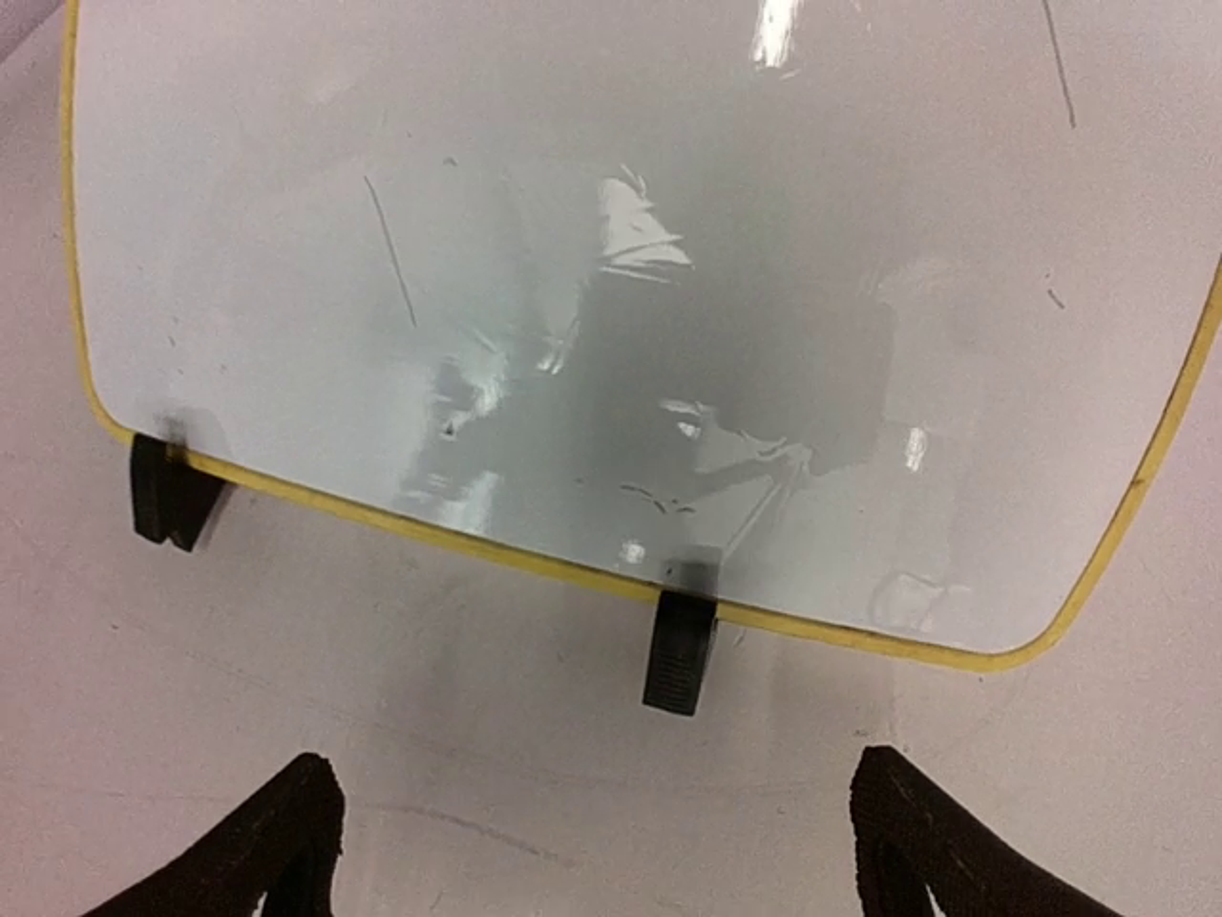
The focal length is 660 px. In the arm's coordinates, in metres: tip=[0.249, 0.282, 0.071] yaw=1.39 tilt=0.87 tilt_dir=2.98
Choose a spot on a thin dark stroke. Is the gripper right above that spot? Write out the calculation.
Thin dark stroke: pixel (367, 176)
Going straight down, the gripper lands at: (614, 763)
Error right in the image ≈ -0.049 m
Error up in the image ≈ 0.114 m
Image right, in the arm's axes = (cos(yaw), sin(yaw)) = (cos(1.39), sin(1.39)) = (0.180, 0.984)
Image up, in the arm's axes = (-sin(yaw), cos(yaw)) = (-0.984, 0.180)
Move = error right · image right + error up · image up = -0.049 · (0.180, 0.984) + 0.114 · (-0.984, 0.180) = (-0.121, -0.028) m
Target = tip + move = (0.249, 0.282) + (-0.121, -0.028) = (0.128, 0.254) m
Distance to move = √((-0.121)² + (-0.028)²) = 0.124 m
Lined up (within 0.02 m)? 0.124 ≥ 0.02, so no
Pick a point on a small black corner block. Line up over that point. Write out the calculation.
Small black corner block: pixel (684, 625)
Going straight down, the gripper lands at: (614, 763)
Error right in the image ≈ 0.016 m
Error up in the image ≈ 0.032 m
Image right, in the arm's axes = (cos(yaw), sin(yaw)) = (cos(1.39), sin(1.39)) = (0.180, 0.984)
Image up, in the arm's axes = (-sin(yaw), cos(yaw)) = (-0.984, 0.180)
Move = error right · image right + error up · image up = 0.016 · (0.180, 0.984) + 0.032 · (-0.984, 0.180) = (-0.029, 0.022) m
Target = tip + move = (0.249, 0.282) + (-0.029, 0.022) = (0.220, 0.304) m
Distance to move = √((-0.029)² + 0.022²) = 0.036 m
Lined up before moving (within 0.02 m)? 0.036 ≥ 0.02, so no
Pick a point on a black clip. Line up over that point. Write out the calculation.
Black clip: pixel (176, 495)
Going straight down, the gripper lands at: (614, 763)
Error right in the image ≈ -0.127 m
Error up in the image ≈ 0.067 m
Image right, in the arm's axes = (cos(yaw), sin(yaw)) = (cos(1.39), sin(1.39)) = (0.180, 0.984)
Image up, in the arm's axes = (-sin(yaw), cos(yaw)) = (-0.984, 0.180)
Move = error right · image right + error up · image up = -0.127 · (0.180, 0.984) + 0.067 · (-0.984, 0.180) = (-0.089, -0.113) m
Target = tip + move = (0.249, 0.282) + (-0.089, -0.113) = (0.160, 0.169) m
Distance to move = √((-0.089)² + (-0.113)²) = 0.144 m
Lined up before moving (within 0.02 m)? 0.144 ≥ 0.02, so no
